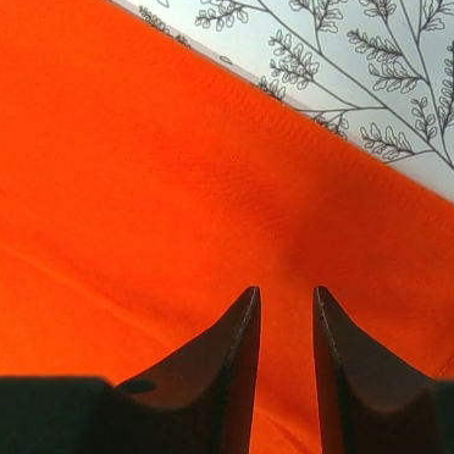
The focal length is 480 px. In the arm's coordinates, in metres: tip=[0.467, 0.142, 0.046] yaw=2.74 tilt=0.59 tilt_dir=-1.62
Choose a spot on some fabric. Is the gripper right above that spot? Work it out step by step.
Fabric: pixel (100, 186)
Where the gripper would land: (302, 265)
Offset right in the picture ≈ -0.079 m
Offset up in the picture ≈ 0.025 m
Picture right, in the arm's axes = (cos(yaw), sin(yaw)) = (cos(2.74), sin(2.74)) = (-0.920, 0.391)
Picture up, in the arm's axes = (-sin(yaw), cos(yaw)) = (-0.391, -0.920)
Move = offset right * picture right + offset up * picture up = -0.079 * (-0.920, 0.391) + 0.025 * (-0.391, -0.920) = (0.063, -0.054) m
Goal = tip + move = (0.467, 0.142) + (0.063, -0.054) = (0.530, 0.088) m
Distance to move = sqrt(0.063^2 + (-0.054)^2) = 0.083 m
Lined up (within 0.02 m)? 0.083 >= 0.02, so no
